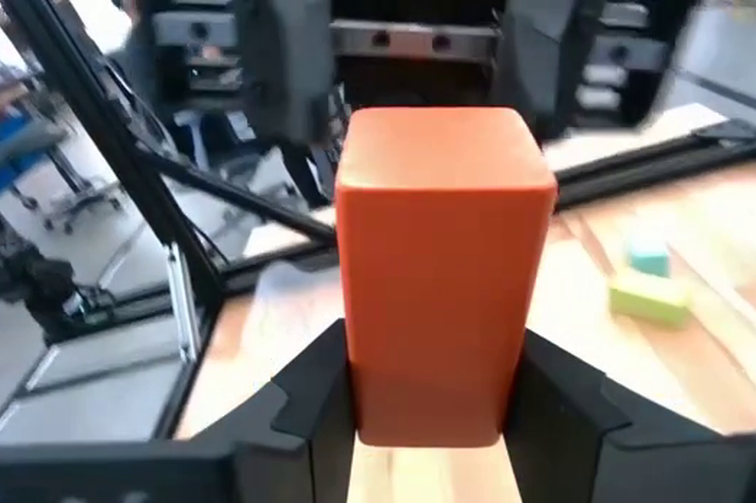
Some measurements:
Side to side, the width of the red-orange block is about three centimetres.
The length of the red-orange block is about seven centimetres.
